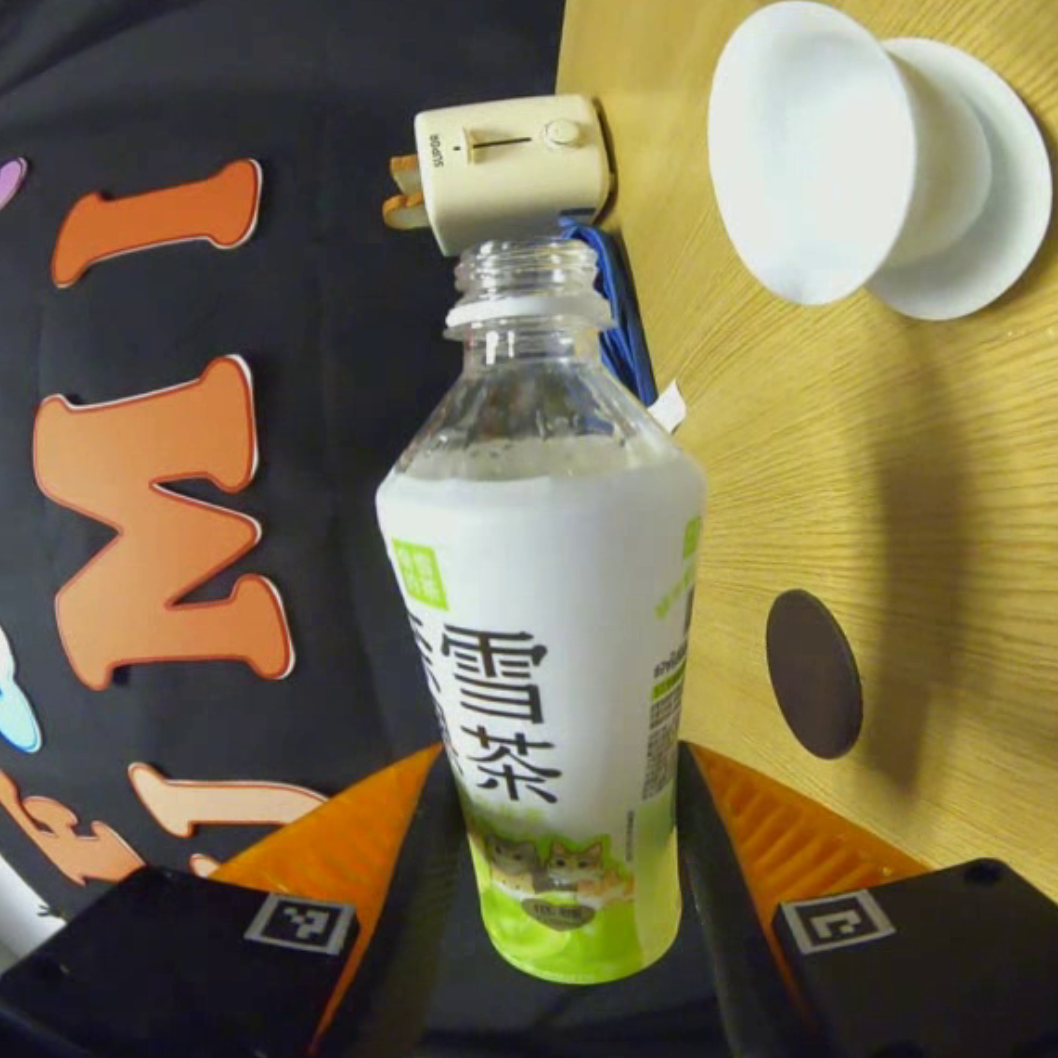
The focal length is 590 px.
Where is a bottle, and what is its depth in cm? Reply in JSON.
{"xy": [542, 489], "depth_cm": 8.0}
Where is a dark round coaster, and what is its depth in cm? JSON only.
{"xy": [815, 674], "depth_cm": 23.4}
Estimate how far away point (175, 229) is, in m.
0.498
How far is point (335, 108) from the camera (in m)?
0.483
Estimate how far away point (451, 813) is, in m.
0.112
